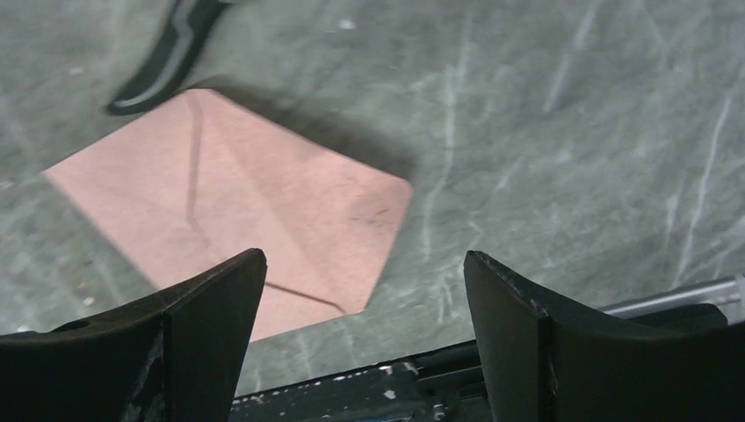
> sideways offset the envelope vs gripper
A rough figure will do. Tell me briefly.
For the envelope: 3 inches left.
